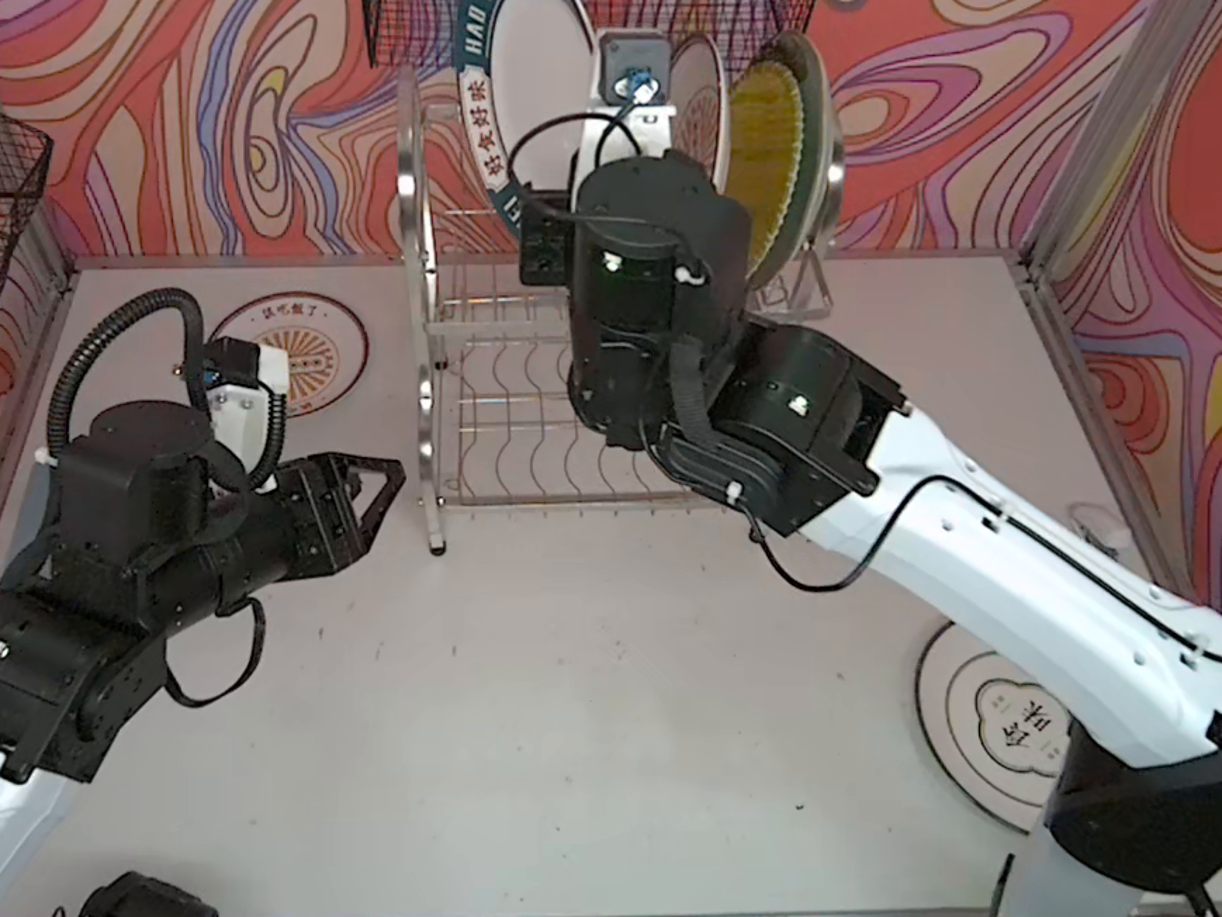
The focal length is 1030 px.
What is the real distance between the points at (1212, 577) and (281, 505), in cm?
90.2
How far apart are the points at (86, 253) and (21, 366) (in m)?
0.162
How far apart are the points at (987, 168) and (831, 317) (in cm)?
57.2
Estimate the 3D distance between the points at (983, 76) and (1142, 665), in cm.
83.6
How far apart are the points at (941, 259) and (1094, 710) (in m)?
0.893
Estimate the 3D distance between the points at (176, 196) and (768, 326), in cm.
89.4
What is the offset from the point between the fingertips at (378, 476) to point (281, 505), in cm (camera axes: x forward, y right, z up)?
-9.1, -4.5, -0.7
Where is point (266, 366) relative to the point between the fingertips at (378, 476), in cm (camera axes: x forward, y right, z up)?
-6.8, -5.9, 7.3
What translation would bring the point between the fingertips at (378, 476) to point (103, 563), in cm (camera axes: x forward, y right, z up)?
-19.5, -10.6, -1.9
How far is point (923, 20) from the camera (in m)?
1.035
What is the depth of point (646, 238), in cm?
40.5
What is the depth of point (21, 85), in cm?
107.5
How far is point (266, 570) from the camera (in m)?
0.577
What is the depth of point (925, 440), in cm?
45.1
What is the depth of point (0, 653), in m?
0.459
